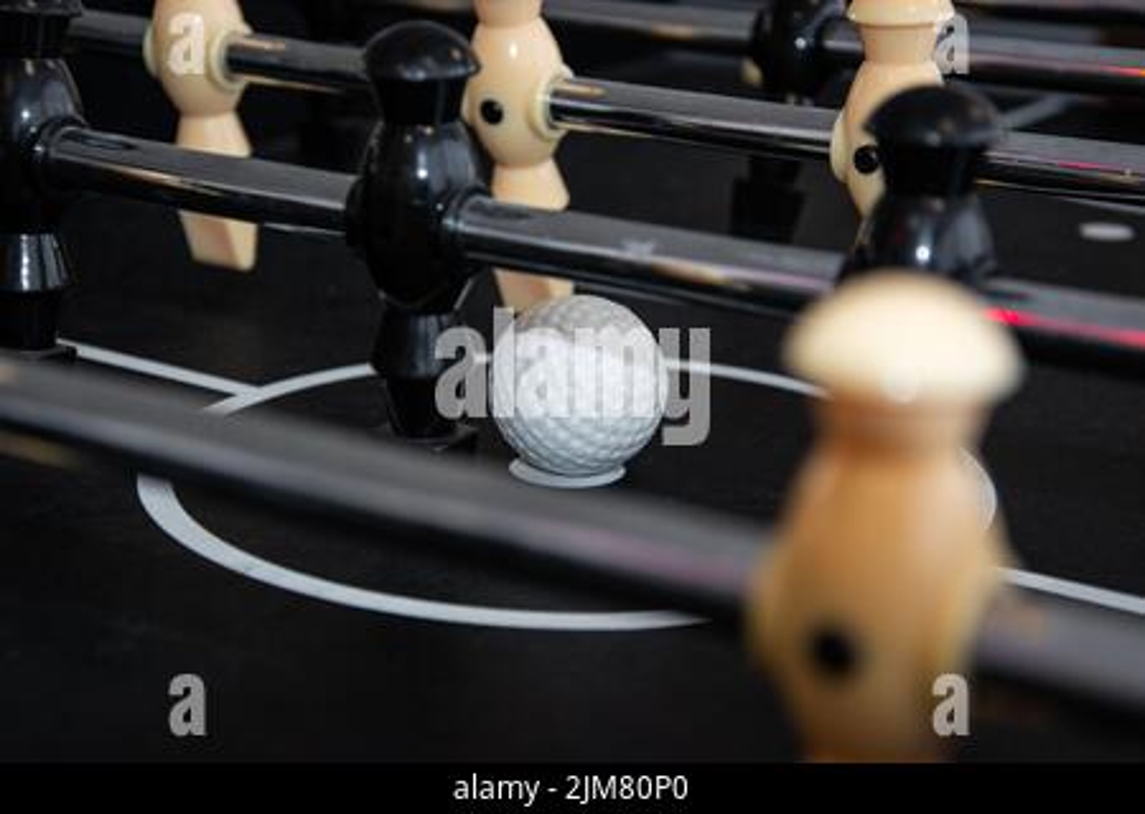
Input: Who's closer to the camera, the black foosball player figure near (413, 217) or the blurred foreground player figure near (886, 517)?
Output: Looks like the blurred foreground player figure.
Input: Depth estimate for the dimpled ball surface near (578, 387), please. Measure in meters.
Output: The depth is 0.709 m.
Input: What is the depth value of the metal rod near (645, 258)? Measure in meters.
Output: It's about 0.625 m away.
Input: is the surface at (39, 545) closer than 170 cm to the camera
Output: yes
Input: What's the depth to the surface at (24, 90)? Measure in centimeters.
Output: Somewhere near 74.2 cm.
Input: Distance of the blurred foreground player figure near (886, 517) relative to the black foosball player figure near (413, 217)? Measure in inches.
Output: It comes to 10.0 in.
